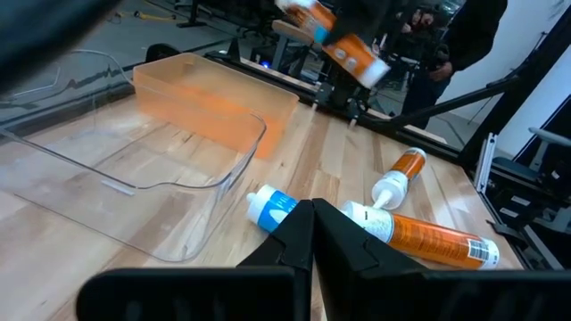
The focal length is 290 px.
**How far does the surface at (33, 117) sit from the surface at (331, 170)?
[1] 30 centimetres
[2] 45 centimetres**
2

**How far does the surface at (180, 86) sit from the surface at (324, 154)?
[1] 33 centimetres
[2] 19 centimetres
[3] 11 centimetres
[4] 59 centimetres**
1

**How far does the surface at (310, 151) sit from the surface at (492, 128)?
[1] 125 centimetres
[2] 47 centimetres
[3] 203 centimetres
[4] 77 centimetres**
2

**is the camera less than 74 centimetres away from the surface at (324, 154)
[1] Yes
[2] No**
1

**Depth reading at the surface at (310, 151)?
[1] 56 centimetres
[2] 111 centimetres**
1

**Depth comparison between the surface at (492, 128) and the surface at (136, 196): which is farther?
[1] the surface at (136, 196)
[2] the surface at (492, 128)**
2

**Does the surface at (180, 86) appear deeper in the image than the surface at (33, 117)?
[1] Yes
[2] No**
1

